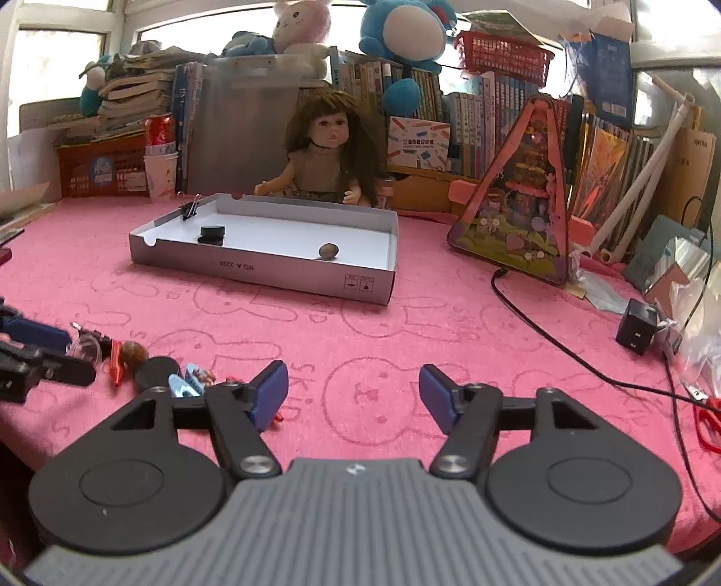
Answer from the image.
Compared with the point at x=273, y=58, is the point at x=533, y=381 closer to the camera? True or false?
True.
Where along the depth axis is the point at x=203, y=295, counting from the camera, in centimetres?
About 29.5 cm.
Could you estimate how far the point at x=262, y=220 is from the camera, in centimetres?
About 51.1 cm.
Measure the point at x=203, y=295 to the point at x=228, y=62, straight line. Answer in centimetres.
About 57.0 cm.
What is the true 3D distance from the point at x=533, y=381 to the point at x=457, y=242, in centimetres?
About 27.9 cm.
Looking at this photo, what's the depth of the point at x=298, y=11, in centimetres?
About 56.3 cm.
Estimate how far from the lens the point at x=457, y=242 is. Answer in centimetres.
About 47.5 cm.
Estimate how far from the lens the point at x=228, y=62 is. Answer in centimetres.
About 56.0 cm.
